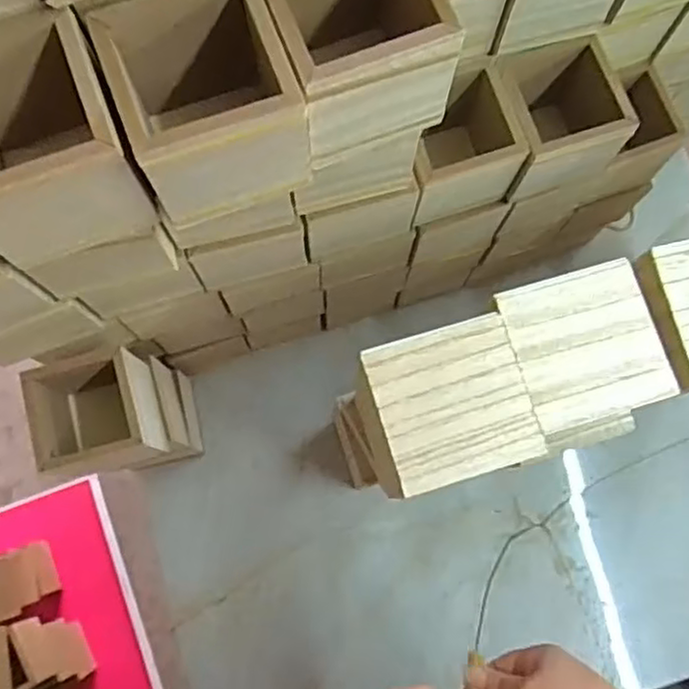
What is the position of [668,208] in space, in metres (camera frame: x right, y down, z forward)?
(0.475, -0.200, 1.014)

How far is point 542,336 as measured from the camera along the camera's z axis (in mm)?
418

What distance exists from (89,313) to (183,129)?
0.868ft

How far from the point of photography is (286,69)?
0.35 m

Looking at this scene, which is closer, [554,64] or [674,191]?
[554,64]

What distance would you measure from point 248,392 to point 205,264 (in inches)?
13.95

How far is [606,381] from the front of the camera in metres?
0.42

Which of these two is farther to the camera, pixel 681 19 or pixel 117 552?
pixel 117 552

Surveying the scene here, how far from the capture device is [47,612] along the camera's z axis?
120.4 centimetres

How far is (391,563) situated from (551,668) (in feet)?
1.43

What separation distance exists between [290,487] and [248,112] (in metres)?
0.60

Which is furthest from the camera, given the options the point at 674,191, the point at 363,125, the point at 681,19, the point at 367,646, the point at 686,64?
the point at 674,191

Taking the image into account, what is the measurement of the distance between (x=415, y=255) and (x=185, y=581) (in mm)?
504

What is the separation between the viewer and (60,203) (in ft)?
1.21

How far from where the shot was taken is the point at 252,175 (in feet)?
1.31

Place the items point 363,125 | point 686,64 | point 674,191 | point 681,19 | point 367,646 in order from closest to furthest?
point 363,125, point 681,19, point 686,64, point 367,646, point 674,191

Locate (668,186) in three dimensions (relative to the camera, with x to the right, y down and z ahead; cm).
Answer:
(47.6, -23.2, 101.4)

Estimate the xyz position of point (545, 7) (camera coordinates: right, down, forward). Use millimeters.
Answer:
(154, -257, 528)

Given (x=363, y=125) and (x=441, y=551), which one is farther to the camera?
(x=441, y=551)

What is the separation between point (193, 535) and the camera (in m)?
0.88

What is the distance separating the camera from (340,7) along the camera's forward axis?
1.386ft

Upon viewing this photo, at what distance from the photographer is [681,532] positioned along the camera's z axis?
0.93 metres

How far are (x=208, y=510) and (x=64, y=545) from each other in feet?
2.08
